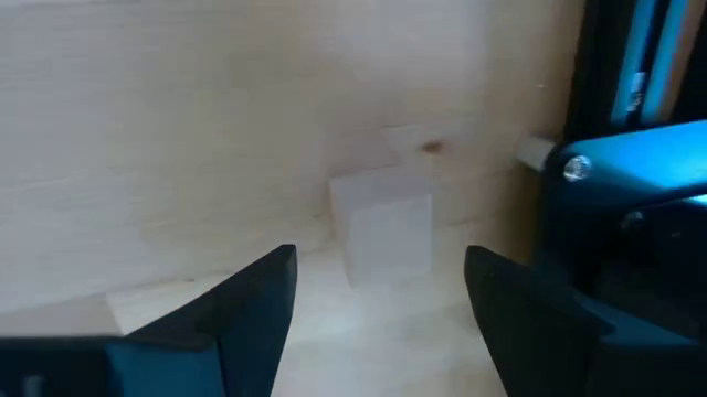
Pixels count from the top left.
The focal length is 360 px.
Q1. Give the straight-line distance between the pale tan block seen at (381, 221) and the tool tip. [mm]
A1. 15

